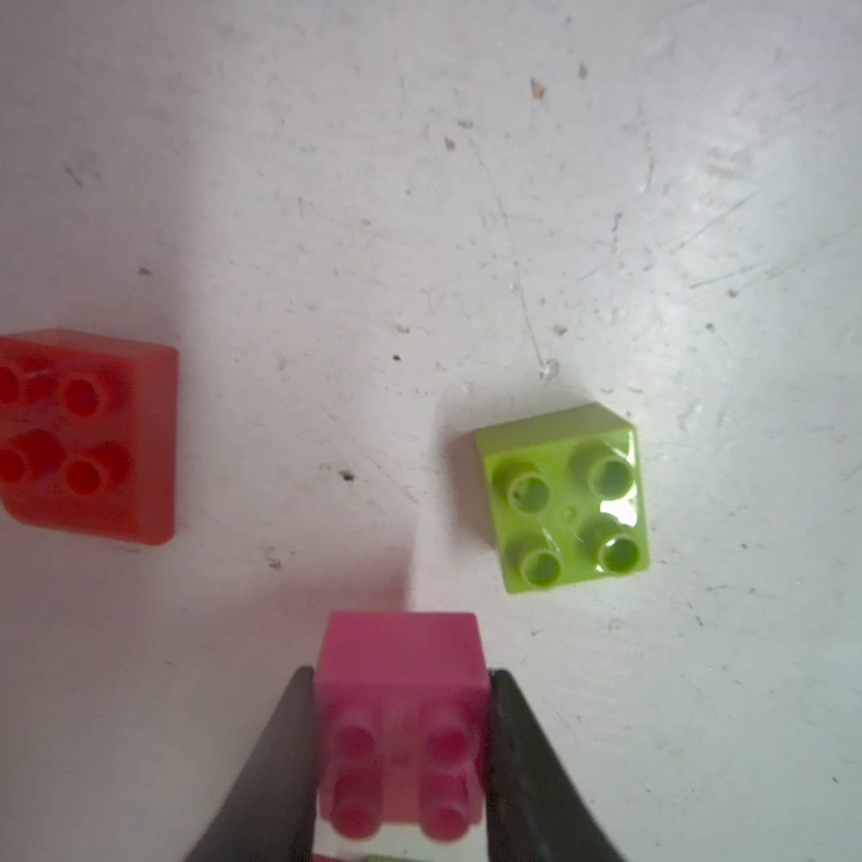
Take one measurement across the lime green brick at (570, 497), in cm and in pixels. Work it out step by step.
Real span ≈ 3.0 cm
Opposite edges: (491, 513), (640, 483)
Apparent span = √((640 - 491)² + (513 - 483)²) = 152 px
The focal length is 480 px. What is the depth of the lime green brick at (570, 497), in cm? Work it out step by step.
Depth = focal length × real span / apparent span = 480 × 3.0 / 152 = 9.5 cm
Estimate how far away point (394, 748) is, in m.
0.09
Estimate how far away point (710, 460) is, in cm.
11.7
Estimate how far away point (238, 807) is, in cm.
6.3
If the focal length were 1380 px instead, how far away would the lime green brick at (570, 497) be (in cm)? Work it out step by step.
Depth = focal length × real span / apparent span = 1380 × 3.0 / 152 = 27.2 cm
